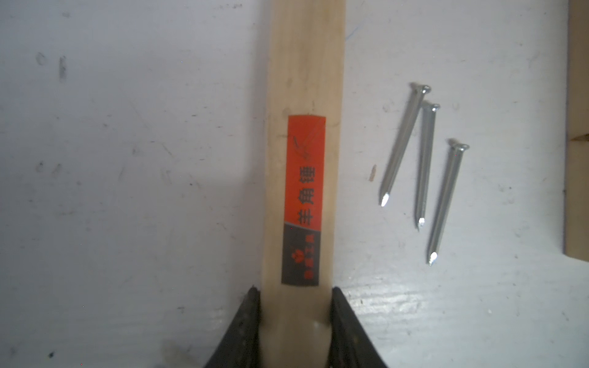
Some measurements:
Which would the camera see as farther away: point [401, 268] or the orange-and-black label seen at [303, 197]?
Point [401, 268]

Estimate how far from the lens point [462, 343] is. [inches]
4 inches

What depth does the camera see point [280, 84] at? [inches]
3 inches

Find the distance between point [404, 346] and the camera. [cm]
10 centimetres

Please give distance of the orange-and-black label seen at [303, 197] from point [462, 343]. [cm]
11 centimetres

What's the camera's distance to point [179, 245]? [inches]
4 inches

